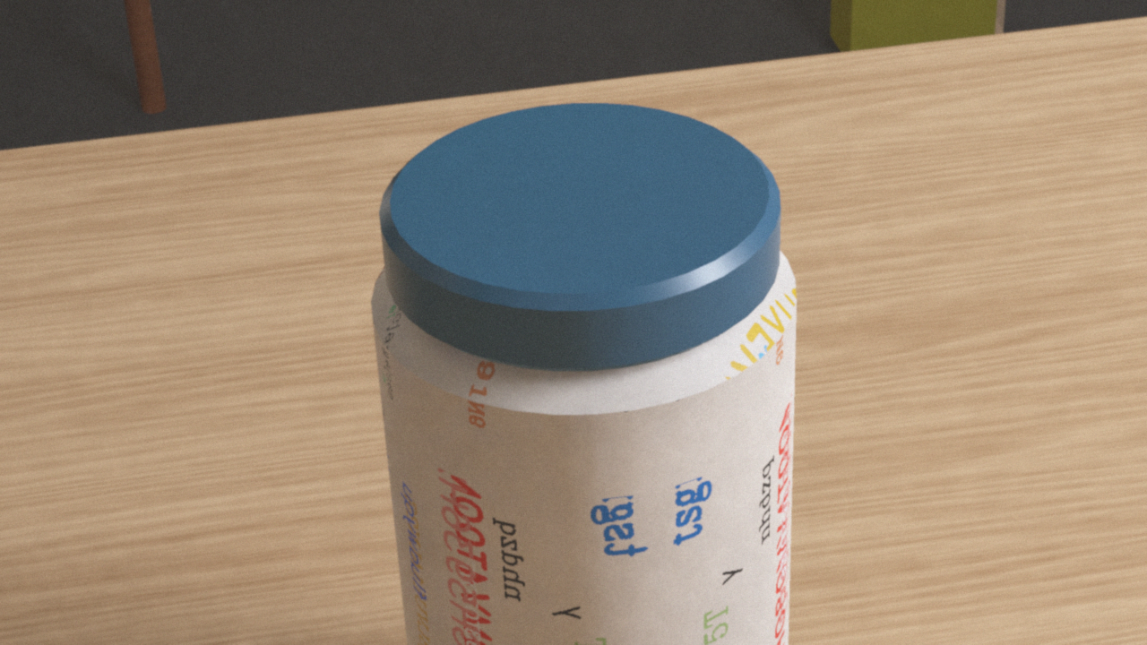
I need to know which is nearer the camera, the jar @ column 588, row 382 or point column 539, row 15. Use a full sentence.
Weighing the jar @ column 588, row 382 against point column 539, row 15 for camera distance, the nearer is the jar @ column 588, row 382.

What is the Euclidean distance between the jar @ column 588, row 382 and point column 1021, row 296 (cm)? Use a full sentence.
The Euclidean distance from the jar @ column 588, row 382 to point column 1021, row 296 measures 27.5 centimeters.

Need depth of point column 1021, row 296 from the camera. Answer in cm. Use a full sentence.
The camera's distance to point column 1021, row 296 comes out to 59.1 centimeters.

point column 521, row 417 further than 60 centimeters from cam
No

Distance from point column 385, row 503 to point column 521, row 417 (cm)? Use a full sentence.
A straight line from point column 521, row 417 to point column 385, row 503 would be 18.4 centimeters long.

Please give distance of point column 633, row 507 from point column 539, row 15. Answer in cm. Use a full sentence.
Measured point to point, point column 633, row 507 and point column 539, row 15 are 231.8 centimeters apart.

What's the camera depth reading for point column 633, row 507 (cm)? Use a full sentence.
The depth of point column 633, row 507 is 35.5 centimeters.

